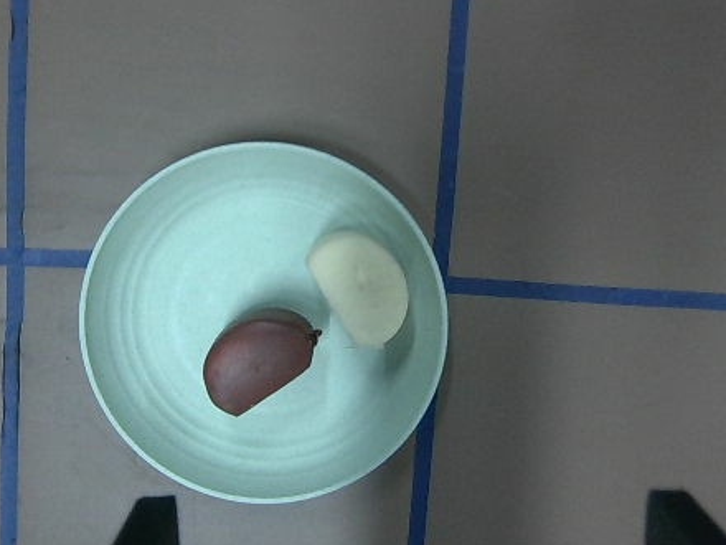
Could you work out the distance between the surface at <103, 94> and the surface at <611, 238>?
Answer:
29.8 cm
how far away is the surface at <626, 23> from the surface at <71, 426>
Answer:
39.2 cm
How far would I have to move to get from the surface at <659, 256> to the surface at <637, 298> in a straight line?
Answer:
2.7 cm
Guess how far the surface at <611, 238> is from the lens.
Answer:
43.8 cm
